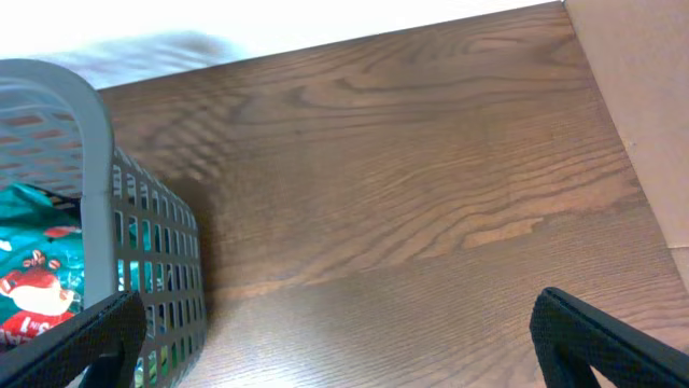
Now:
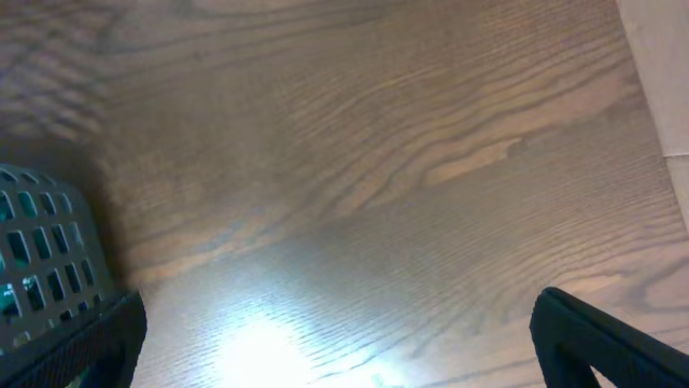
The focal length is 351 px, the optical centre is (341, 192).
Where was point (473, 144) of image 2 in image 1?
[503, 219]
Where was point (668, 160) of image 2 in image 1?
[671, 250]
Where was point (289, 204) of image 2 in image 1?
[352, 249]
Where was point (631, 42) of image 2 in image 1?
[630, 154]
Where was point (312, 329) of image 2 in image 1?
[360, 360]
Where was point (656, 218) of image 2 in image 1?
[667, 300]
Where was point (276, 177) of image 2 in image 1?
[345, 226]
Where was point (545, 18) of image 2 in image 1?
[560, 131]
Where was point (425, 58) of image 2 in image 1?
[467, 151]
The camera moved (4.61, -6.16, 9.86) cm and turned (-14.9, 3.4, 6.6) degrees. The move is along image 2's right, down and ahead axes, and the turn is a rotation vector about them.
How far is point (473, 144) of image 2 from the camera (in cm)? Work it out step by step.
Same point in image 1: (503, 219)
Lens distortion: small
Without the rotation = (503, 219) rotated by (14.9, -3.4, -6.6) degrees = (478, 110)
Parallax in y = 110 - 144 = -34 px
Pixels from centre = 110 - 192 = -82 px
Depth = (focal length × move down - pixels from centre × move ahead) / parallax = (351 × (-6.16) - (-82) × 9.86) / (-34) = (-2162.16 - (-808.52)) / (-34) = -1353.64 / (-34) = 39.8 cm
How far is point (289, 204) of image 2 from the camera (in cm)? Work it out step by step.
Same point in image 1: (352, 249)
Lens distortion: small
Without the rotation = (352, 249) rotated by (14.9, -3.4, -6.6) degrees = (332, 157)
Parallax in y = 157 - 204 = -47 px
Pixels from centre = 157 - 192 = -35 px
Depth = (focal length × move down - pixels from centre × move ahead) / parallax = (351 × (-6.16) - (-35) × 9.86) / (-47) = (-2162.16 - (-345.1)) / (-47) = -1817.06 / (-47) = 38.7 cm
